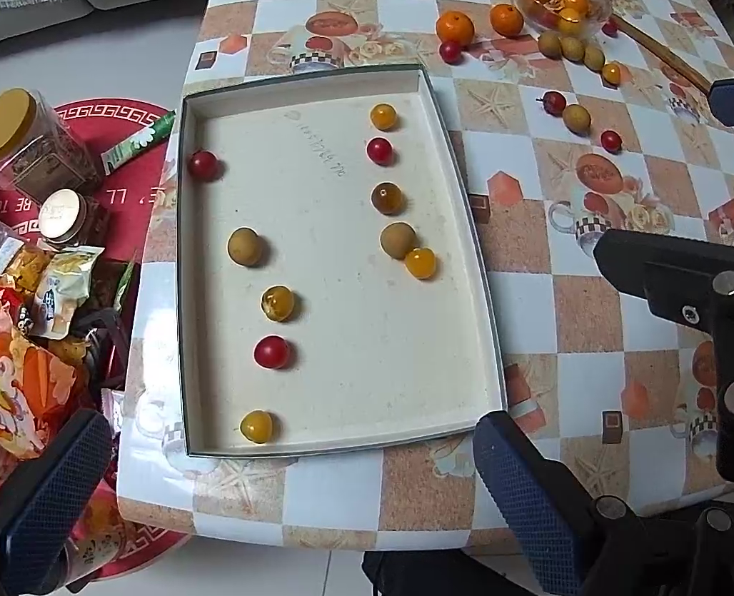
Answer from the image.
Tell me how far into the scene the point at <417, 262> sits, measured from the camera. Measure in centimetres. roughly 30.5cm
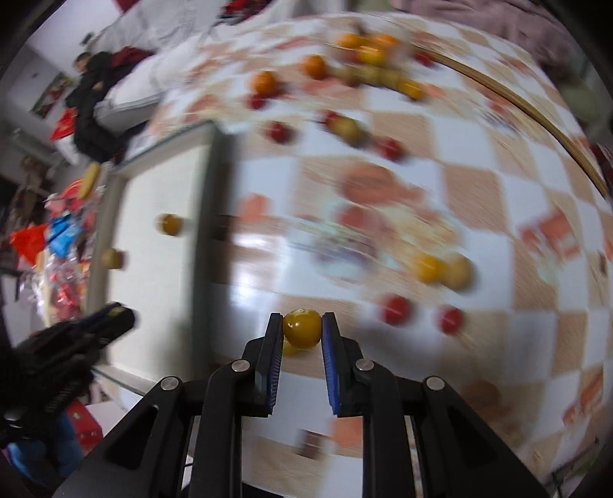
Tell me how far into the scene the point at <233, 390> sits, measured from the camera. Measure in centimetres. roughly 6.1cm
